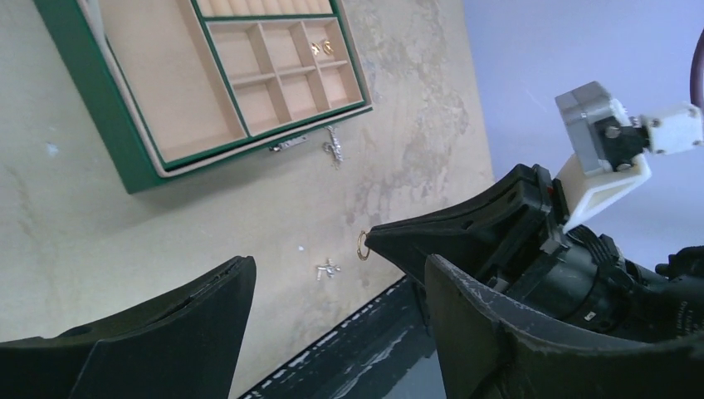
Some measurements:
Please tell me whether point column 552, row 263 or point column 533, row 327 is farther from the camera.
point column 552, row 263
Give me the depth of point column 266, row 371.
325 mm
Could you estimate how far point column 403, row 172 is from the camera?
509 mm
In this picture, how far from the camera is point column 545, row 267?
196 mm
